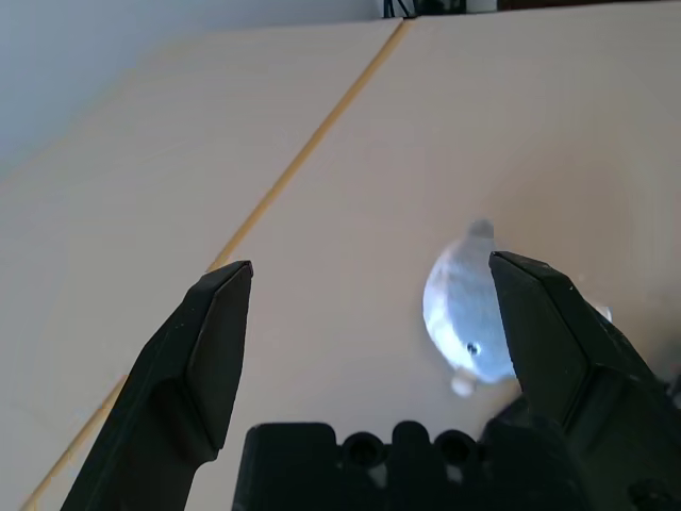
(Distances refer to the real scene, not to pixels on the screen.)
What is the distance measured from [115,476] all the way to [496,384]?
251 mm

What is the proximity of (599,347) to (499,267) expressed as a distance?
0.04 metres

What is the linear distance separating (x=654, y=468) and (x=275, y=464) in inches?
2.35

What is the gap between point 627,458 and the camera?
0.234 ft

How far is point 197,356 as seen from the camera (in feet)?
0.27

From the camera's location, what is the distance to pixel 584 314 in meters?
0.09

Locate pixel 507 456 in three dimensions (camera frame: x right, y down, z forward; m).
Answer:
(0.024, 0.029, 0.061)

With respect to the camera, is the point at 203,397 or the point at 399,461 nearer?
the point at 399,461

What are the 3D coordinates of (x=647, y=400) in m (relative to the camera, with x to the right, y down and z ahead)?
(0.050, 0.023, 0.068)

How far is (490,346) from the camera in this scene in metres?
0.25

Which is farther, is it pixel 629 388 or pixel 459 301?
pixel 459 301

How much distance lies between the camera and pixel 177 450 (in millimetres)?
82

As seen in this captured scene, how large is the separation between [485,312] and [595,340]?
0.18 metres

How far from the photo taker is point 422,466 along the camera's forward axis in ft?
0.20

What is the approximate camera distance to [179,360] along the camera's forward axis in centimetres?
8.0

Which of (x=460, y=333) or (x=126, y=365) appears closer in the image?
(x=460, y=333)

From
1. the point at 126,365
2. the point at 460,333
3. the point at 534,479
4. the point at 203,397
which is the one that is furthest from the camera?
the point at 126,365

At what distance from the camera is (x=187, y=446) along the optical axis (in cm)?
8.6

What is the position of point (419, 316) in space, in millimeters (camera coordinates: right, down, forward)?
(59, 45, 316)

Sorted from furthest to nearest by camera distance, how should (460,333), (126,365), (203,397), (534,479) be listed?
(126,365)
(460,333)
(203,397)
(534,479)

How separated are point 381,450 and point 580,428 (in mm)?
44

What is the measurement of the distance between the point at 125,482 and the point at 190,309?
38mm

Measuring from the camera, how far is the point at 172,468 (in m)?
0.08
